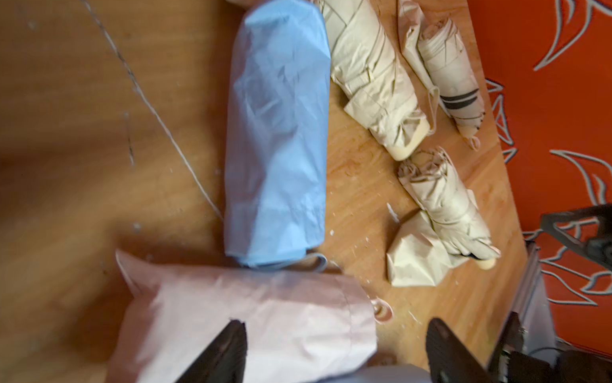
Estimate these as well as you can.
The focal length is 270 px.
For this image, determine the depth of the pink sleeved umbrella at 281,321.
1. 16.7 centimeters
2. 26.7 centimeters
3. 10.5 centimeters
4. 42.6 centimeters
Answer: 1
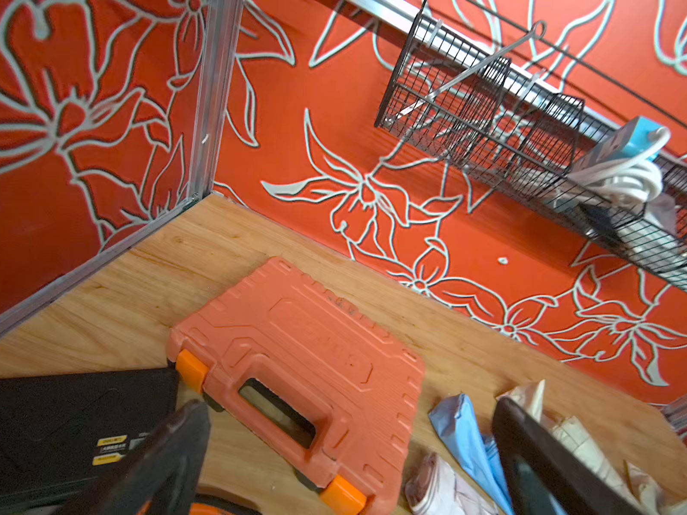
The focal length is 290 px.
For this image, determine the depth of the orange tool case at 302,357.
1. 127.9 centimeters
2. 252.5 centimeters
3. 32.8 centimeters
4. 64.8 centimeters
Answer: 3
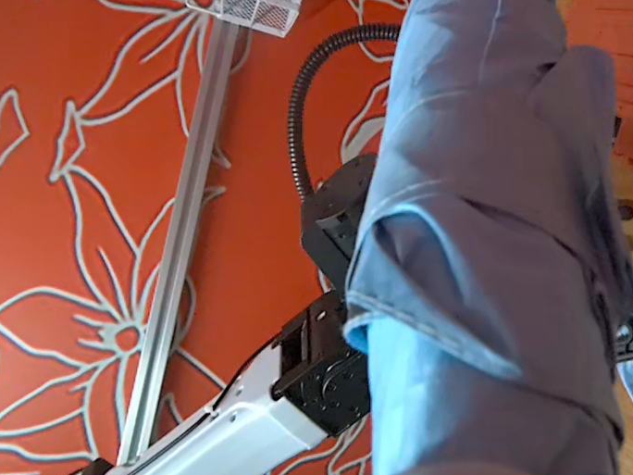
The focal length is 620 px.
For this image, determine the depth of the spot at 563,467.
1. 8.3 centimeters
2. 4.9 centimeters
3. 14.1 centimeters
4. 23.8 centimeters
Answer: 1
